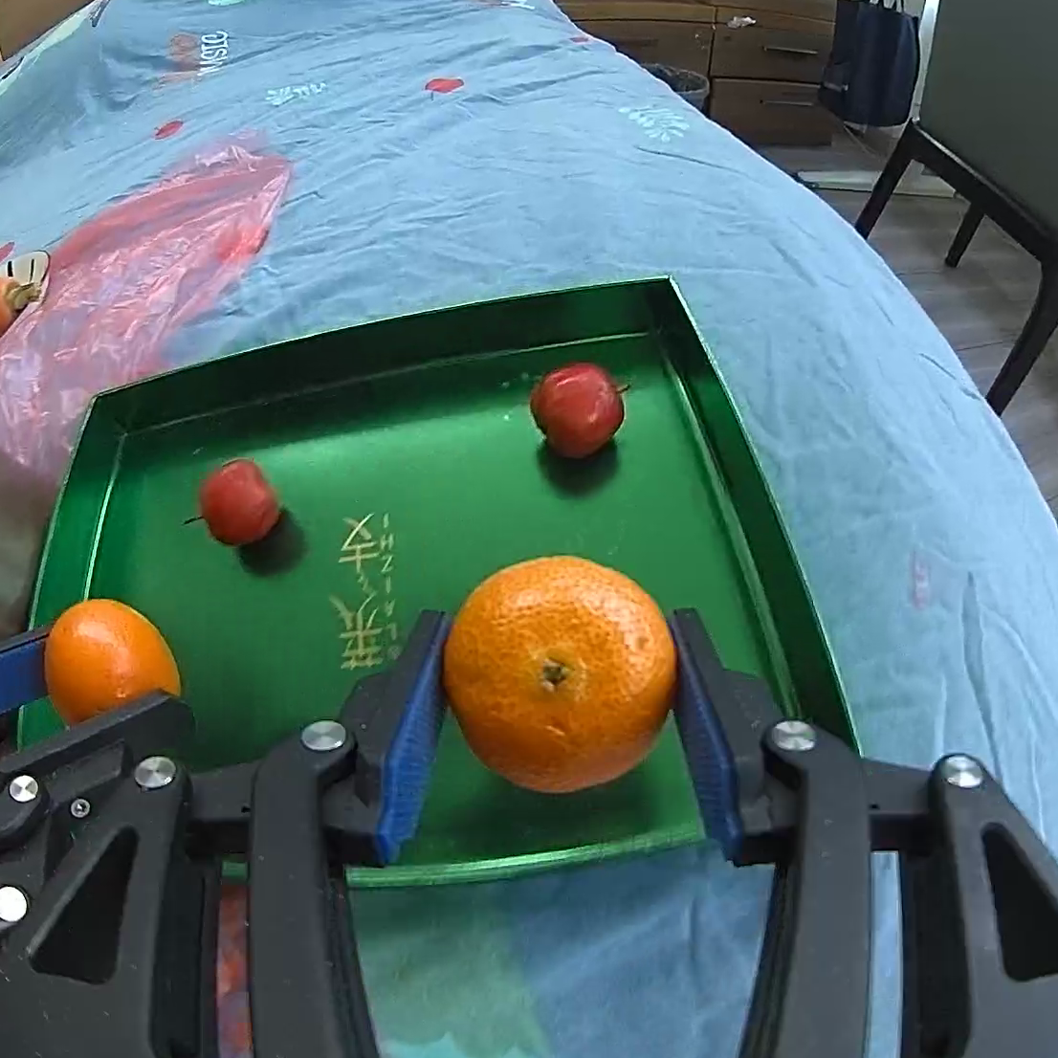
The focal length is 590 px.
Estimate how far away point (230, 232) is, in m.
0.328
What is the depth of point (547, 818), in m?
0.161
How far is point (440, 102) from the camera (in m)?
0.470
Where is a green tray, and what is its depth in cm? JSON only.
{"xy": [395, 439], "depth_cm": 24.4}
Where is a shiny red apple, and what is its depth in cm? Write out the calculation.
Location: (576, 405)
Endpoints: (558, 369), (602, 446)
Size in pixels = √((602 - 558)² + (446 - 369)²) = 89 px
Real size ≈ 3.4 cm
Depth = focal length × real size / size in pixels = 590 × 3.4 / 89 = 22.5 cm
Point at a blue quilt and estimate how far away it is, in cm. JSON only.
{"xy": [459, 145], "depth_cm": 40.1}
